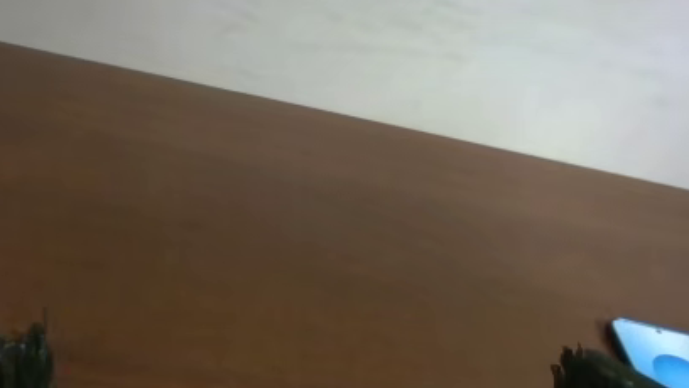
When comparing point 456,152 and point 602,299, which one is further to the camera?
point 456,152

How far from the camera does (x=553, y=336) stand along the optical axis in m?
0.39

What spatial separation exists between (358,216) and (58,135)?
0.854ft

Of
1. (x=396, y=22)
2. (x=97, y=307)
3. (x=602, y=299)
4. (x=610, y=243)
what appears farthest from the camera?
(x=396, y=22)

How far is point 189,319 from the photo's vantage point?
0.32 metres

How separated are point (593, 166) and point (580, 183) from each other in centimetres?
5.8

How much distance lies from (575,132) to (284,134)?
340 millimetres

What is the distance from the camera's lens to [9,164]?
1.295 ft

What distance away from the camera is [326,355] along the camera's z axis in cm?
32.4

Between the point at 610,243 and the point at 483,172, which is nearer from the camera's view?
the point at 610,243

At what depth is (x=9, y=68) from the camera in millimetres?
521

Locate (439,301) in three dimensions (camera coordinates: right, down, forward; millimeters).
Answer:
(66, 75, 392)

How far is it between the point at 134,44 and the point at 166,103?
91 millimetres

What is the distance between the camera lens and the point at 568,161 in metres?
0.67

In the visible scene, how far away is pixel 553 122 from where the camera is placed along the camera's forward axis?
638 millimetres

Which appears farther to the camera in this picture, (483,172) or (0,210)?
(483,172)

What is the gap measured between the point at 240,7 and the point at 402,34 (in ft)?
0.56

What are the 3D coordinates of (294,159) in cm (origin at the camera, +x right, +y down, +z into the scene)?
(-4.7, -3.3, 51.2)

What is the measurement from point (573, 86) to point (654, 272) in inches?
8.70

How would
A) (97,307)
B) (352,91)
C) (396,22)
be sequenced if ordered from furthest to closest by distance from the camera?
1. (352,91)
2. (396,22)
3. (97,307)

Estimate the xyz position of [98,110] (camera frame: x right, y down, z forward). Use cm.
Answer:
(-22.9, -7.8, 49.6)

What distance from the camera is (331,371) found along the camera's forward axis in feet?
1.03

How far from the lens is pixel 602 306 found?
0.44 m
